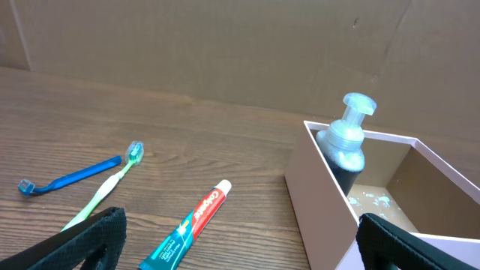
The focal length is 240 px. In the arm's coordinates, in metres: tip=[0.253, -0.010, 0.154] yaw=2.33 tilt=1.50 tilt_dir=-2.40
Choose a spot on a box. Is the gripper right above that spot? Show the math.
Box: at (410, 188)
Spot straight below the gripper: below the picture
Error right in the picture ≈ 0.281 m
Error up in the picture ≈ 0.206 m
Picture right, in the arm's axes = (cos(yaw), sin(yaw)) = (cos(2.33), sin(2.33)) = (-0.688, 0.725)
Picture up, in the arm's axes = (-sin(yaw), cos(yaw)) = (-0.725, -0.688)
Move = error right × picture right + error up × picture up = 0.281 × (-0.688, 0.725) + 0.206 × (-0.725, -0.688) = (-0.343, 0.062) m
Goal = tip + move = (0.253, -0.010) + (-0.343, 0.062) = (-0.090, 0.052) m
Length of the move = √((-0.343)² + 0.062²) = 0.349 m
Lined up (within 0.02 m)? 0.349 ≥ 0.02, so no
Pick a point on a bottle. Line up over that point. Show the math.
Bottle: at (339, 141)
Spot straight below the gripper: below the picture
Error right in the picture ≈ 0.124 m
Error up in the picture ≈ 0.173 m
Picture right, in the arm's axes = (cos(yaw), sin(yaw)) = (cos(2.33), sin(2.33)) = (-0.688, 0.725)
Picture up, in the arm's axes = (-sin(yaw), cos(yaw)) = (-0.725, -0.688)
Move = error right × picture right + error up × picture up = 0.124 × (-0.688, 0.725) + 0.173 × (-0.725, -0.688) = (-0.211, -0.029) m
Goal = tip + move = (0.253, -0.010) + (-0.211, -0.029) = (0.042, -0.039) m
Length of the move = √((-0.211)² + (-0.029)²) = 0.213 m
Lined up before moving (within 0.02 m)? 0.213 ≥ 0.02, so no
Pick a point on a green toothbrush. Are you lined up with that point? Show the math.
Green toothbrush: at (133, 156)
Spot straight below the gripper: below the picture
Error right in the picture ≈ -0.126 m
Error up in the picture ≈ 0.220 m
Picture right, in the arm's axes = (cos(yaw), sin(yaw)) = (cos(2.33), sin(2.33)) = (-0.688, 0.725)
Picture up, in the arm's axes = (-sin(yaw), cos(yaw)) = (-0.725, -0.688)
Move = error right × picture right + error up × picture up = -0.126 × (-0.688, 0.725) + 0.220 × (-0.725, -0.688) = (-0.073, -0.243) m
Goal = tip + move = (0.253, -0.010) + (-0.073, -0.243) = (0.180, -0.253) m
Length of the move = √((-0.073)² + (-0.243)²) = 0.254 m
Lined up (within 0.02 m)? 0.254 ≥ 0.02, so no
